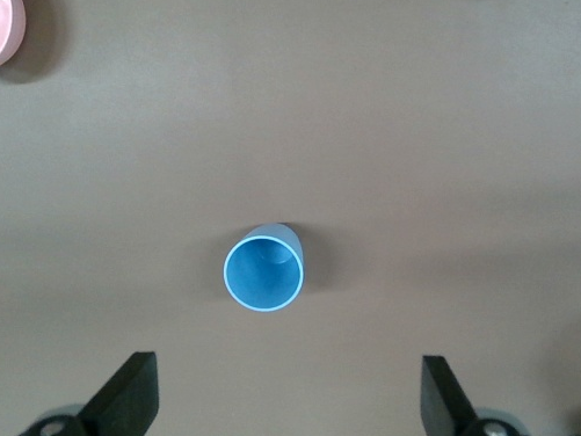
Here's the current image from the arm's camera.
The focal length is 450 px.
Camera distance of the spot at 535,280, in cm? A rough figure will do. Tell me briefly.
Roughly 53cm.
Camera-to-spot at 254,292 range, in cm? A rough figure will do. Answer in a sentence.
It's about 47cm away.
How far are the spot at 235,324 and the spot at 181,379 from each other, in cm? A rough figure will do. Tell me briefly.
Straight line: 11cm.
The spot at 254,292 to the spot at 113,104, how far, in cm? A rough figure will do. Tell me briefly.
Around 27cm, point to point.
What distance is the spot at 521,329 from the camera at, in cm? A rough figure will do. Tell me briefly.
Looks like 54cm.
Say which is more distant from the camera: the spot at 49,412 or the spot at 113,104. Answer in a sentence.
The spot at 49,412 is the farther one.
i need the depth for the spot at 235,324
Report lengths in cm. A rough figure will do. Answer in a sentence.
It's roughly 58cm from the lens.
